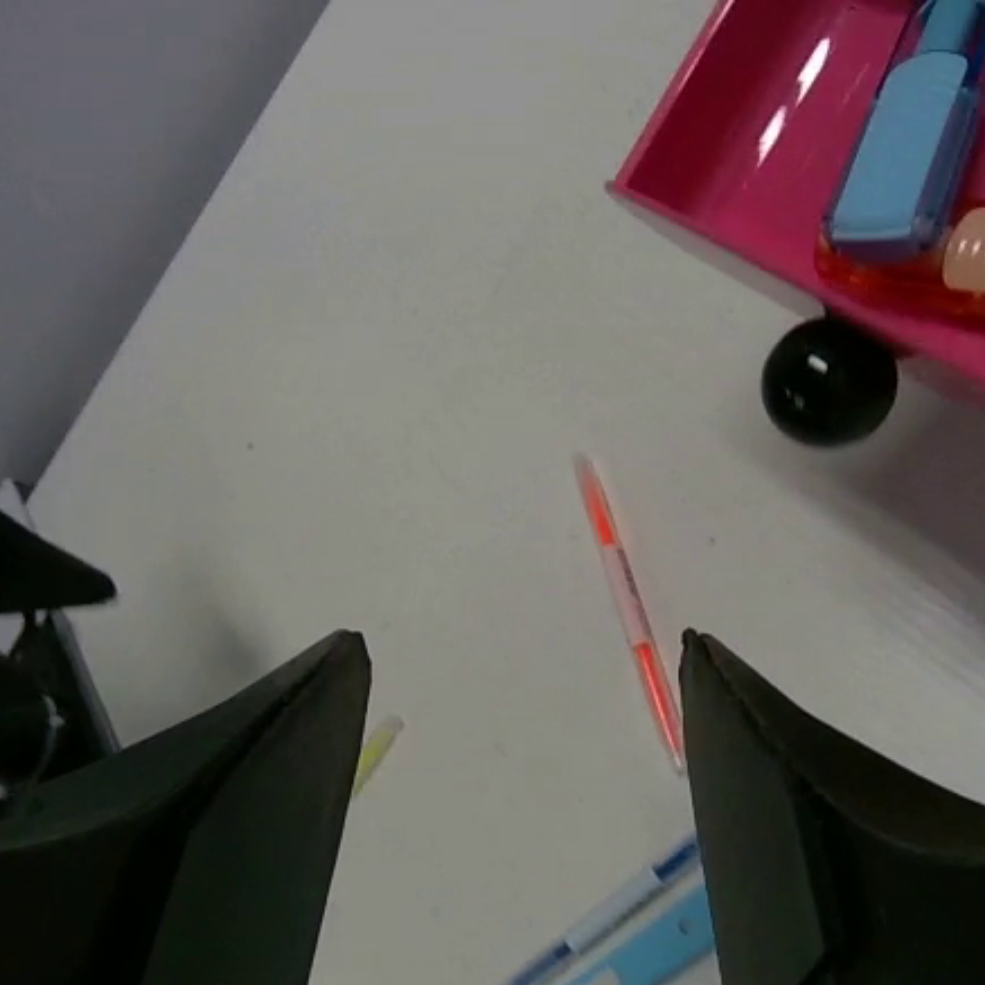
How far must the fingertips go to be at the blue marker at pixel 648,884 (cm)?
22.3 cm
